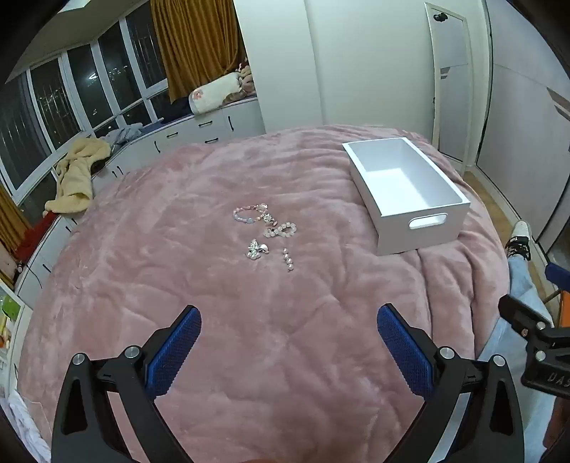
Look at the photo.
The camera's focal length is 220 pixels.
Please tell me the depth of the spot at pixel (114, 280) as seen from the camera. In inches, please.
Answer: approximately 16.4 in
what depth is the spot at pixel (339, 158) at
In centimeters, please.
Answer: approximately 59.6 cm
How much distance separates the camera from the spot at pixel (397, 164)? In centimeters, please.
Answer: approximately 52.8 cm
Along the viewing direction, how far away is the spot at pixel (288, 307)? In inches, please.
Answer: approximately 14.0 in
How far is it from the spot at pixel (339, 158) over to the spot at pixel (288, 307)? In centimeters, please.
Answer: approximately 45.8 cm
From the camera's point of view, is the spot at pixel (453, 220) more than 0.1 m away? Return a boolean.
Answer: true
